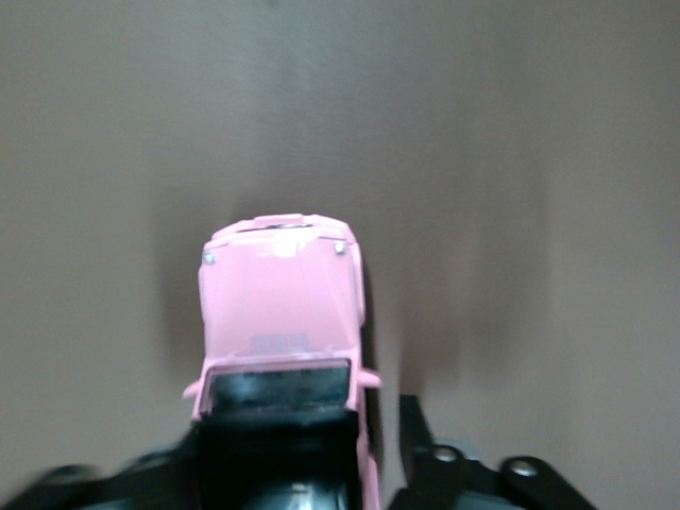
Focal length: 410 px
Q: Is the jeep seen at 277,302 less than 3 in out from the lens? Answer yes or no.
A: no
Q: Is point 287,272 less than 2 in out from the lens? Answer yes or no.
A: no
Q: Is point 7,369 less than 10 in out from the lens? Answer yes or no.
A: yes
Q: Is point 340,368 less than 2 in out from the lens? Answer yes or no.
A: no
